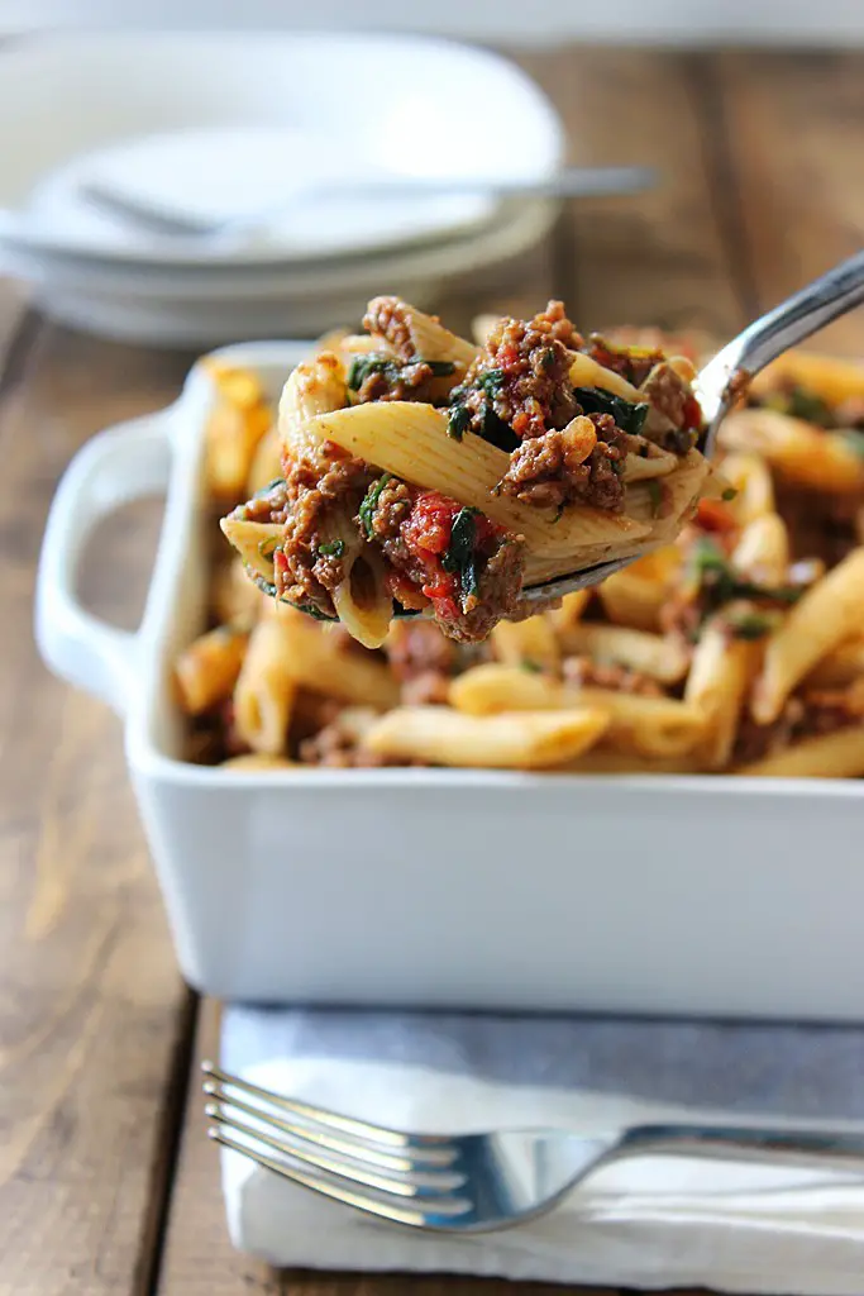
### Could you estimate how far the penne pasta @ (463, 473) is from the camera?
Roughly 38.0 cm.

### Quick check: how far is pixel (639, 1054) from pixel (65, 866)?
roughly 13.1 cm

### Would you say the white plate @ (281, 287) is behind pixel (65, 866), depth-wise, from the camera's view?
yes

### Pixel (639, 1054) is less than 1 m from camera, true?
yes

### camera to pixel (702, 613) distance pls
Roughly 46.1 cm.

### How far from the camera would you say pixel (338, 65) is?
Close to 73.6 cm.

